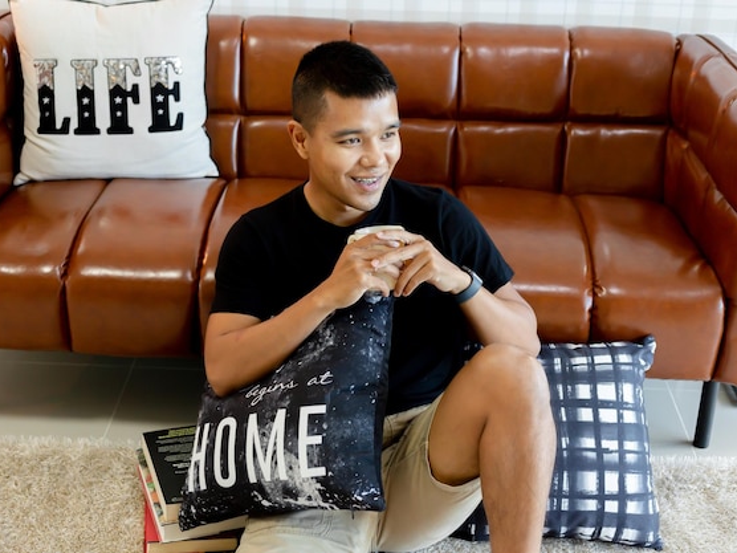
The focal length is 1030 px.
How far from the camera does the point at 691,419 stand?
2643 millimetres

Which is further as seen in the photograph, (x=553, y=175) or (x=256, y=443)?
(x=553, y=175)

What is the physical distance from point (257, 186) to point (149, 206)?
31 centimetres

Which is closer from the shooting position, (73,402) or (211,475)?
(211,475)

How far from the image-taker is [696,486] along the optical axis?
235 centimetres

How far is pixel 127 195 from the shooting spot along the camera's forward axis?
8.71 feet

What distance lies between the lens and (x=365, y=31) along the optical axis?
2.84m

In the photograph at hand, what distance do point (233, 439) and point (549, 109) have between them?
1448mm

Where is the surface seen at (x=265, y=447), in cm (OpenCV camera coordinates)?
(-18, 30, 180)

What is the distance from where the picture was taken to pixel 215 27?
2857 millimetres

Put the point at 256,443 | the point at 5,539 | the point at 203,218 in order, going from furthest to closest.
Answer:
the point at 203,218 → the point at 5,539 → the point at 256,443

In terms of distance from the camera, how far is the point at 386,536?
190 cm

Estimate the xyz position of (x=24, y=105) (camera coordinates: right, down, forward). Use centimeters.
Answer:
(-93, -46, 277)

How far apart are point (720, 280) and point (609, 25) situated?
41.5 inches

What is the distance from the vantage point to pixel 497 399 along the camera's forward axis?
1.70 metres

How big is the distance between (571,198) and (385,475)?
1181 millimetres

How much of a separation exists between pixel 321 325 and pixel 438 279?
23cm

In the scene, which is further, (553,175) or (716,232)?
(553,175)

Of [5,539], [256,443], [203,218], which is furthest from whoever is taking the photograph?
[203,218]

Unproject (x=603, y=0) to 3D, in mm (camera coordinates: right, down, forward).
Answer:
(698, -818, 3050)

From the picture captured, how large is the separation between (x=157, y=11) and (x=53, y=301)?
87 centimetres

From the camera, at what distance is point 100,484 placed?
7.60 feet

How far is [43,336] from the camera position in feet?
7.93
